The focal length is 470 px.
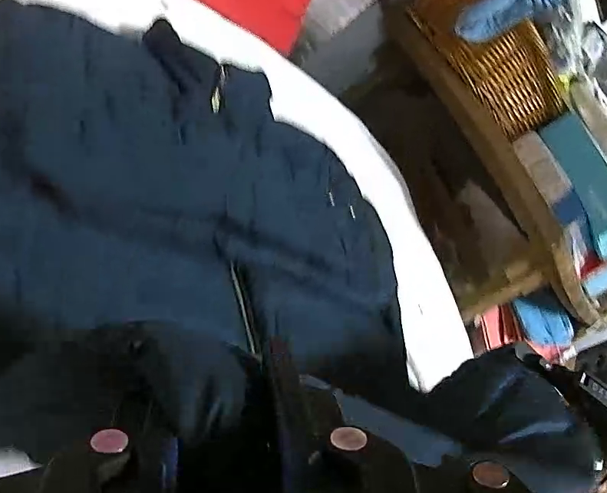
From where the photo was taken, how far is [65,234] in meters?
0.255

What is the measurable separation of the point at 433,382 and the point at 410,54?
32.88 inches

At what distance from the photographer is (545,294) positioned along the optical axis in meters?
1.541

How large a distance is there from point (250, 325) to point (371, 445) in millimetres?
284

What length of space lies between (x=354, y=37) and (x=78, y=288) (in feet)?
3.901

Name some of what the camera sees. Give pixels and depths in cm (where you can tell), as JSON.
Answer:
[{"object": "dark navy quilted jacket", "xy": [143, 172]}, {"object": "wicker basket", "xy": [495, 48], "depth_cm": 90.0}]

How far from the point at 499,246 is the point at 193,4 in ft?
2.908

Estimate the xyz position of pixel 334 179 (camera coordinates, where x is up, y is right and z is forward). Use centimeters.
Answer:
(7.8, 3.7, 55.0)

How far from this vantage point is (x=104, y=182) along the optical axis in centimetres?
29.6

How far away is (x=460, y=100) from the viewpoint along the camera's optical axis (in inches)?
38.15

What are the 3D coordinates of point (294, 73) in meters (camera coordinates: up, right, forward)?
(0.337, -0.011, 0.878)

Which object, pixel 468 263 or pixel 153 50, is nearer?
pixel 153 50

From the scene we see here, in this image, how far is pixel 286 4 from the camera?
0.908m

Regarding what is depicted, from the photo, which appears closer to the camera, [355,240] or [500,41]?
[355,240]

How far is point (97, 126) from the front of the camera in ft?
1.019

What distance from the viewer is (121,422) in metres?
0.083

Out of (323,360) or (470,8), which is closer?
(323,360)

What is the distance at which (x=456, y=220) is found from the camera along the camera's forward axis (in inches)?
46.75
